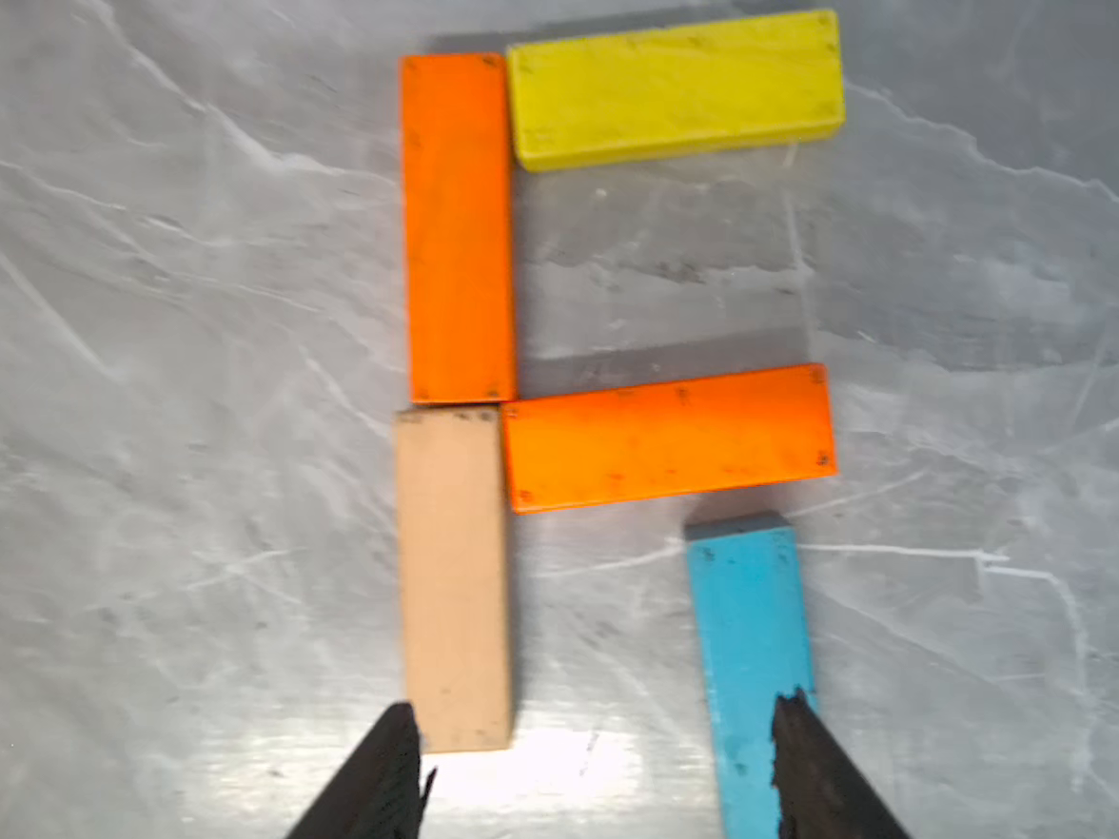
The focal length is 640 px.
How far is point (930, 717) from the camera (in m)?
0.191
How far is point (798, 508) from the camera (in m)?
0.192
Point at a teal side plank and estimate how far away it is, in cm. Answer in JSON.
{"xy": [743, 627], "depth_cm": 17.8}
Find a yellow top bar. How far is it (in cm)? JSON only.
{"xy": [674, 86], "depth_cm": 17.5}
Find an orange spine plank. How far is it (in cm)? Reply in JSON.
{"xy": [456, 230], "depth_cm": 17.8}
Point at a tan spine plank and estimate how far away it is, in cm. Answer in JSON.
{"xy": [453, 576], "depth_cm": 17.9}
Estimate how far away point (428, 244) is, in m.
0.178
